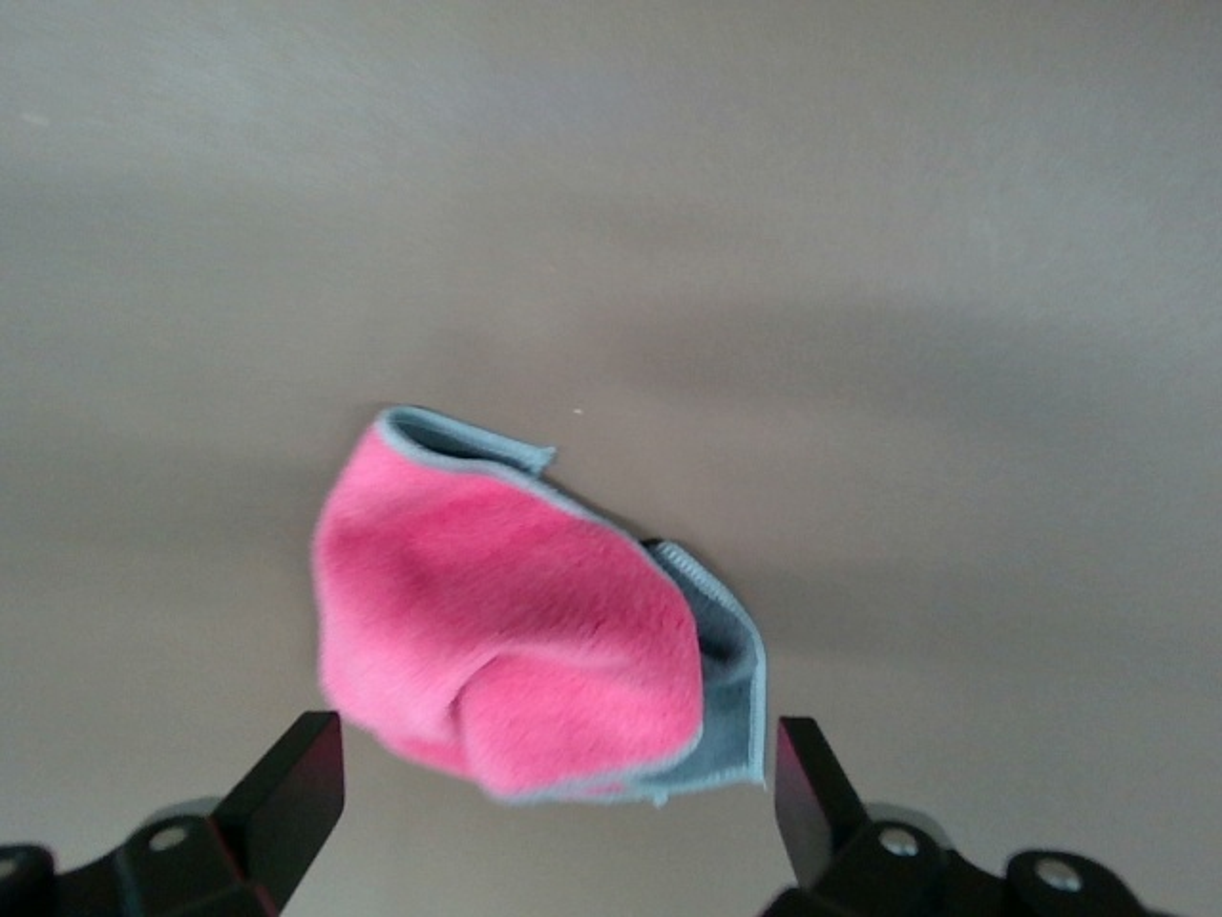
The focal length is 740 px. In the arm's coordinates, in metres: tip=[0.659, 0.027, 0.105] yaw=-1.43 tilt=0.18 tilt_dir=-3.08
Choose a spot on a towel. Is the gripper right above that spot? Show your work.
Towel: at (531, 654)
Where the gripper would land: (580, 595)
Offset right in the picture ~ -0.014 m
Offset up in the picture ~ -0.013 m
Picture right, in the arm's axes = (cos(yaw), sin(yaw)) = (cos(-1.43), sin(-1.43)) = (0.140, -0.990)
Picture up, in the arm's axes = (-sin(yaw), cos(yaw)) = (0.990, 0.140)
Move = offset right * picture right + offset up * picture up = -0.014 * (0.140, -0.990) + (-0.013) * (0.990, 0.140) = (-0.015, 0.012) m
Goal = tip + move = (0.659, 0.027) + (-0.015, 0.012) = (0.644, 0.039) m
Length of the move = sqrt((-0.015)**2 + 0.012**2) = 0.019 m
Lined up (within 0.02 m)? 0.019 < 0.02, so yes
